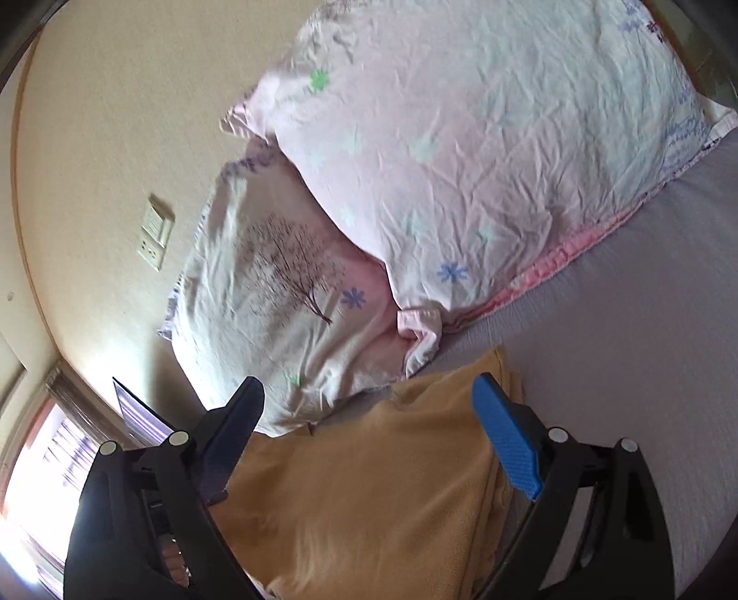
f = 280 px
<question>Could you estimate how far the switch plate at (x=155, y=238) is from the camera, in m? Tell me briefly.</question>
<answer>From where the picture was taken, the switch plate at (x=155, y=238) is about 0.473 metres away.</answer>
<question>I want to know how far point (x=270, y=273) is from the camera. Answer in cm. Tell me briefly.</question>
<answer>Seen from the camera, point (x=270, y=273) lies at a depth of 30.6 centimetres.</answer>
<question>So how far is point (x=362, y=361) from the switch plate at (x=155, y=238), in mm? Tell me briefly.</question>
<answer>Straight-line distance, point (x=362, y=361) to the switch plate at (x=155, y=238): 521 millimetres.</answer>
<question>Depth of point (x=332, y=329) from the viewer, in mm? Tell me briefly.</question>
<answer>The z-distance from the camera to point (x=332, y=329) is 317 millimetres.</answer>
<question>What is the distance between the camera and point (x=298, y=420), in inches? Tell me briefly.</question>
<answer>The camera sees point (x=298, y=420) at a depth of 15.4 inches.</answer>
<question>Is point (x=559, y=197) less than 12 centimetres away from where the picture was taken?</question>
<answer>no</answer>
